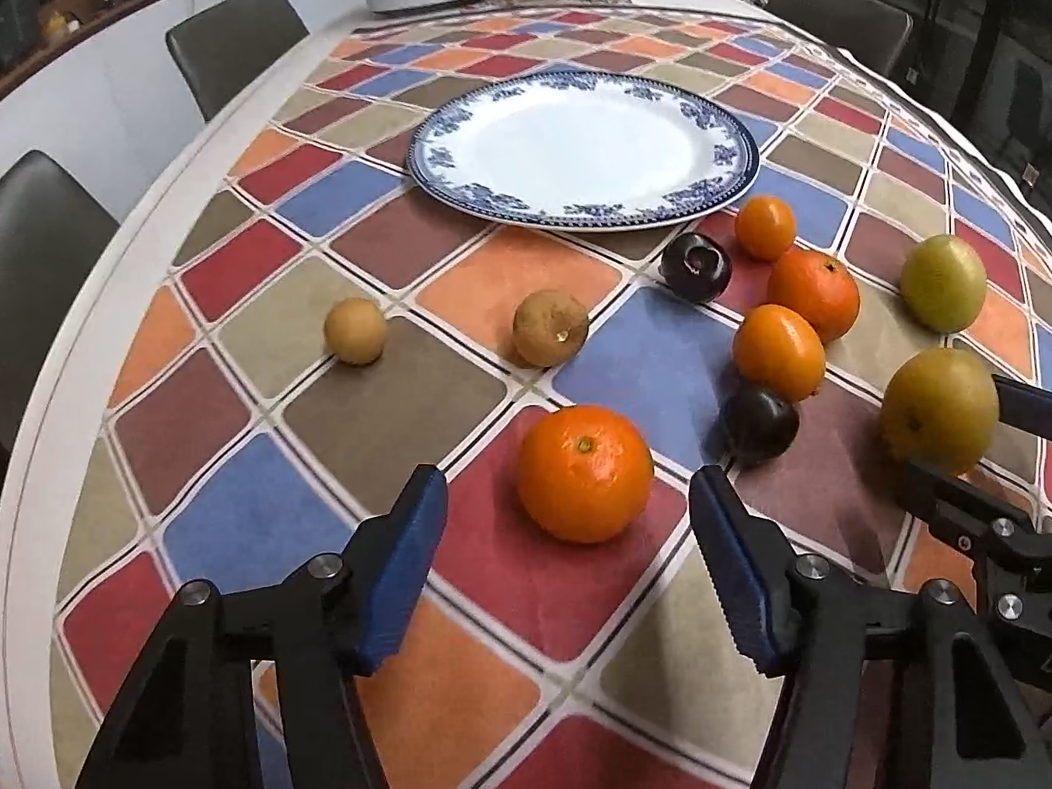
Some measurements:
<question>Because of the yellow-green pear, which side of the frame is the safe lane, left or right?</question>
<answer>Left.</answer>
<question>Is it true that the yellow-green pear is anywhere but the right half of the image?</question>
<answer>No.</answer>
